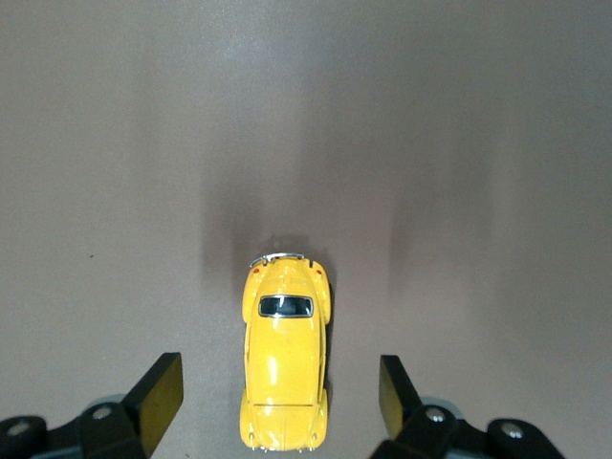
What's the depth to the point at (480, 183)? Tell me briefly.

Measured from the camera, the point at (480, 183) is 20.9 centimetres away.

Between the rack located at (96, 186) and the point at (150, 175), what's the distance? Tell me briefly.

I can't tell, because I don't see any rack.

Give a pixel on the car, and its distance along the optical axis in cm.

(284, 368), 18.5 centimetres

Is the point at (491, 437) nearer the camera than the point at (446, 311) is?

Yes.

